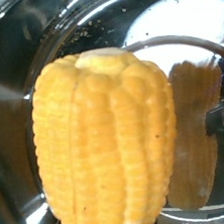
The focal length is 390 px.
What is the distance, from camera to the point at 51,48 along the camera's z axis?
0.615ft

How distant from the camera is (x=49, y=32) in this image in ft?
0.598

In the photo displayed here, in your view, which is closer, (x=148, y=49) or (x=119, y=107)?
(x=119, y=107)

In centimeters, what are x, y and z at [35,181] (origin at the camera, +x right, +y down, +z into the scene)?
(-3.9, 3.6, 20.8)

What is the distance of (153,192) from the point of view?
0.420ft

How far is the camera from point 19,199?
20.5 centimetres

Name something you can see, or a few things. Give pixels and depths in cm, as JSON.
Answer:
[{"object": "corn", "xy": [103, 140], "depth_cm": 11.9}]

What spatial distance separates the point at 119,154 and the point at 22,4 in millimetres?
81

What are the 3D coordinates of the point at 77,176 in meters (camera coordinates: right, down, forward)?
(-0.010, 0.020, 0.122)

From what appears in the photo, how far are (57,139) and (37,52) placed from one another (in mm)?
78

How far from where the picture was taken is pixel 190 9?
180mm

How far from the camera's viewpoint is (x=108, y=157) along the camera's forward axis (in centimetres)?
12.0

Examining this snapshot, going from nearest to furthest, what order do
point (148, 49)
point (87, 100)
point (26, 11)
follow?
point (87, 100)
point (26, 11)
point (148, 49)

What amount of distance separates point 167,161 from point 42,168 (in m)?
0.041

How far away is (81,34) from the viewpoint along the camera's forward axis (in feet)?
0.615

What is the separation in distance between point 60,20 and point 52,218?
0.100 m

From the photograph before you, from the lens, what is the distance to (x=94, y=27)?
0.187 m
